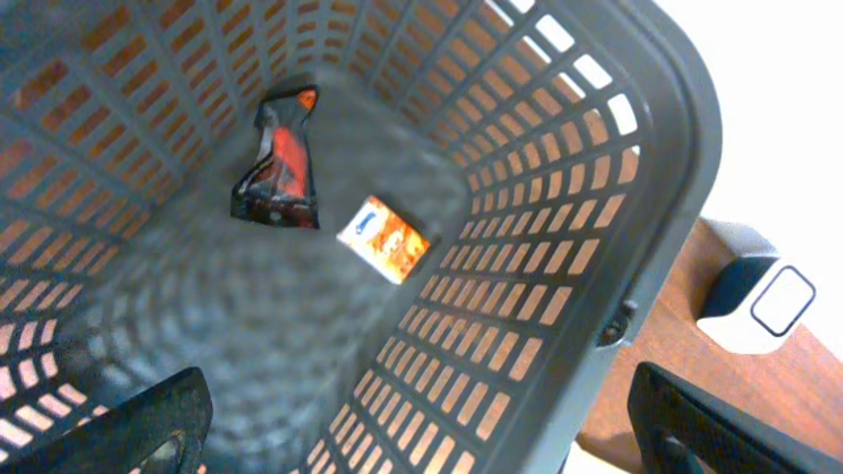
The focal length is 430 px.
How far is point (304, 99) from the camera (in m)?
0.39
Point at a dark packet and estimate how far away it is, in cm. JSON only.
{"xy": [273, 195], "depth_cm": 38.1}
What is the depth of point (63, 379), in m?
0.32
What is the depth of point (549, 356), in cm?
22.6
